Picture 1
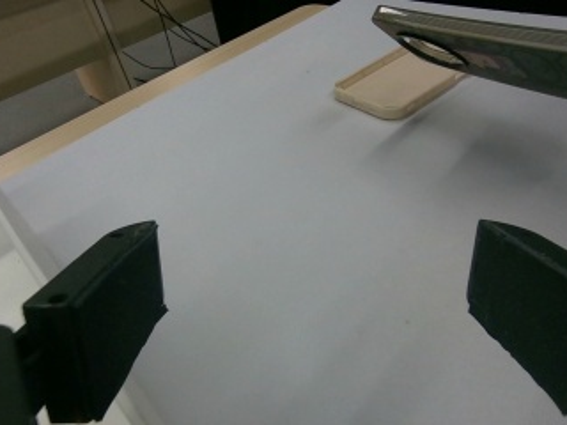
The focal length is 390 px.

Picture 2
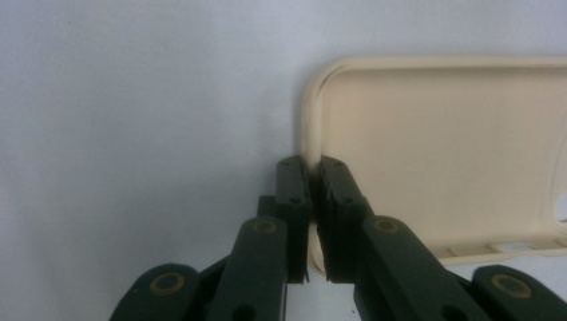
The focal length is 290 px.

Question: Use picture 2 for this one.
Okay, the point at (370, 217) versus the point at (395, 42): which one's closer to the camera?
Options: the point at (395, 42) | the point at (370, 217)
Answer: the point at (370, 217)

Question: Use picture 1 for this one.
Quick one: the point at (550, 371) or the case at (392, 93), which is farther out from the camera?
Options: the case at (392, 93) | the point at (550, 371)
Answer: the case at (392, 93)

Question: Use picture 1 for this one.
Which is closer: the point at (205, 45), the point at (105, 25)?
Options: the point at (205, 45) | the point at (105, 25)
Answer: the point at (105, 25)

